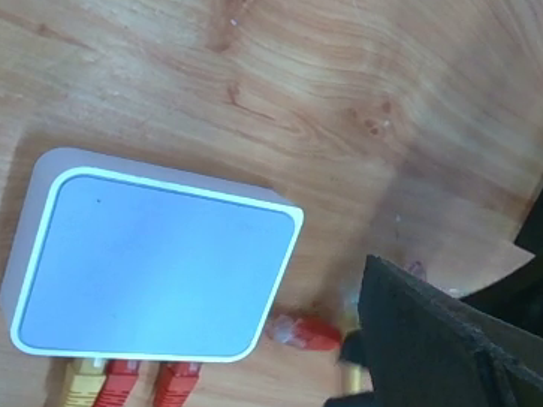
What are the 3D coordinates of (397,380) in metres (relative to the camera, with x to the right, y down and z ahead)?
(0.023, 0.034, 0.128)

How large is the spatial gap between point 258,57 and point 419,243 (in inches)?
5.54

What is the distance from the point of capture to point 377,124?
11.49 inches

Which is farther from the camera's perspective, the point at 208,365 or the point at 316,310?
the point at 316,310

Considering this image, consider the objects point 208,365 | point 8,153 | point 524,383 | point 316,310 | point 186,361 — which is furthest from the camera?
point 316,310

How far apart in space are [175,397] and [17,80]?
14.6cm

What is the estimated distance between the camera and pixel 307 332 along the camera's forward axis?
0.307 meters

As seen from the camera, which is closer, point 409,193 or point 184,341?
point 184,341

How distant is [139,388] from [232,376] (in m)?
0.047

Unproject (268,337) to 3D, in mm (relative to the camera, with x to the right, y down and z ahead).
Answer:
(-3, 62, 304)

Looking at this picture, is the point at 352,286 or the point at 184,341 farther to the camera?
the point at 352,286

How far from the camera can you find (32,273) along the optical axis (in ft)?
0.667

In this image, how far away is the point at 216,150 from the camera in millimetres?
251

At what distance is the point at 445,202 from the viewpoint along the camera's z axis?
0.336 meters

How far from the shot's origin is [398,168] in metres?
0.309

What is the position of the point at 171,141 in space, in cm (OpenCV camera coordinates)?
(-3.8, -2.3, 23.9)

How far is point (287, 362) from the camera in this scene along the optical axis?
318 millimetres

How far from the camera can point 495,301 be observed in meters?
0.271

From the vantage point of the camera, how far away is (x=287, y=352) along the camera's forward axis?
0.315 m

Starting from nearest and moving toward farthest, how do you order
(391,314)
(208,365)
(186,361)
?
(391,314) → (186,361) → (208,365)

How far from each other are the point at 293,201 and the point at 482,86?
0.362ft

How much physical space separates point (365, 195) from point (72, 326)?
148 millimetres

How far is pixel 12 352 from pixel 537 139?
278 millimetres
